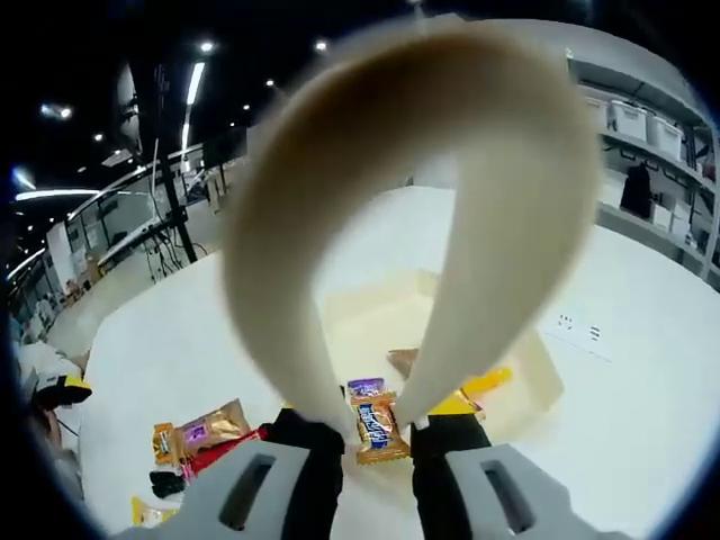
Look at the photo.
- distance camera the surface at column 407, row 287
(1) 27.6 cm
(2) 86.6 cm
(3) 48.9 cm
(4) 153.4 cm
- (1)
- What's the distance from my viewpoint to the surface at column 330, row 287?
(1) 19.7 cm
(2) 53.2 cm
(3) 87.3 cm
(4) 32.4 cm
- (4)
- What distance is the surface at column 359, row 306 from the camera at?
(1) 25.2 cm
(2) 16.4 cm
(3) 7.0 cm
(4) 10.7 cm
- (1)
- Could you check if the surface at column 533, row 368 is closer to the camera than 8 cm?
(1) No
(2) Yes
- (1)
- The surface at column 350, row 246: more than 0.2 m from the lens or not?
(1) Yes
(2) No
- (1)
